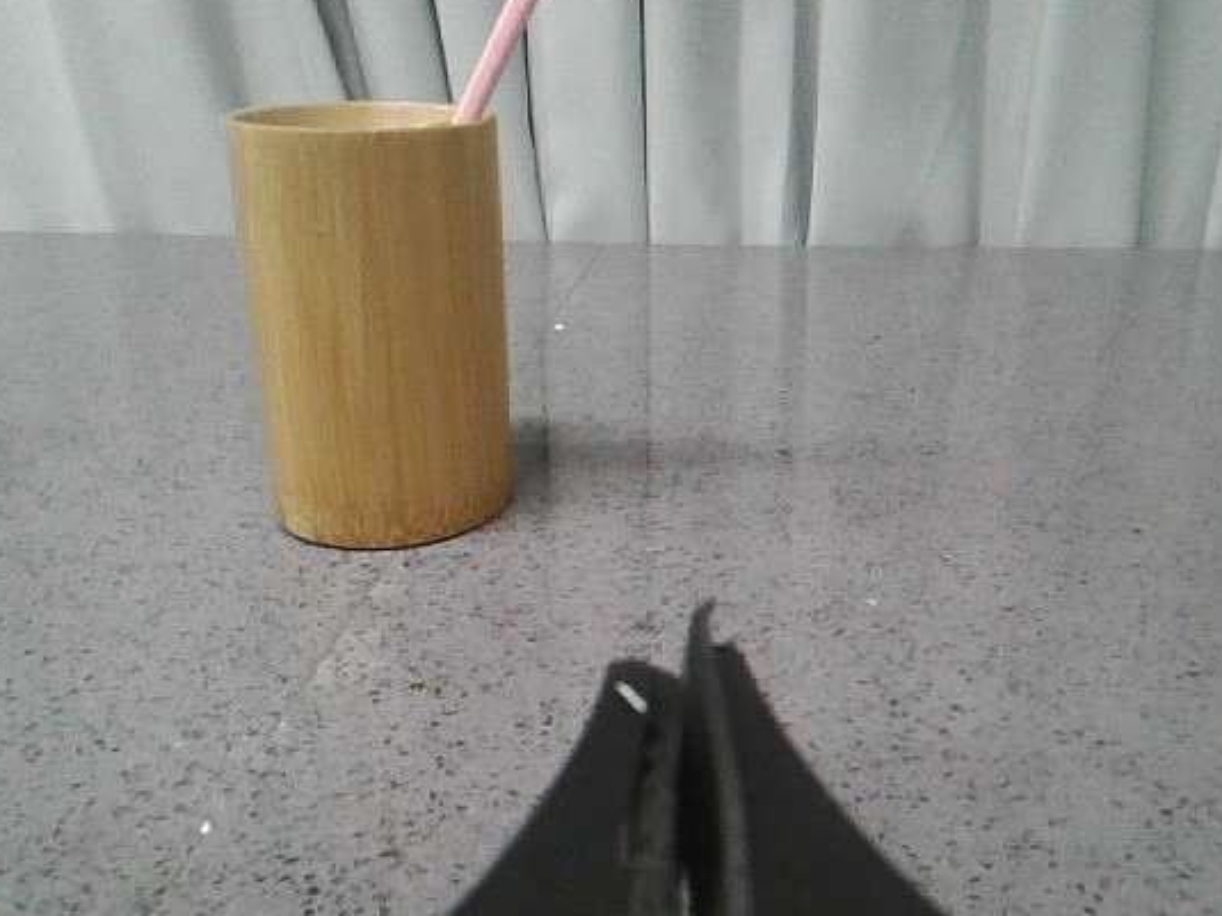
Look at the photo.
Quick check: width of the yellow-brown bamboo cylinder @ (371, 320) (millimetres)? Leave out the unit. 76
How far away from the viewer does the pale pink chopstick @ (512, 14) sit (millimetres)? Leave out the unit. 329
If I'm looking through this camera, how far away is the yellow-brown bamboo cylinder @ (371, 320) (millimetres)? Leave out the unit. 331
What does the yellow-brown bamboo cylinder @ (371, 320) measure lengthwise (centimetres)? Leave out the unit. 15.0
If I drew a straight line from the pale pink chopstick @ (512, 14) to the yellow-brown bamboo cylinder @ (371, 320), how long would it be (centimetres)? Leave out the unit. 9.8
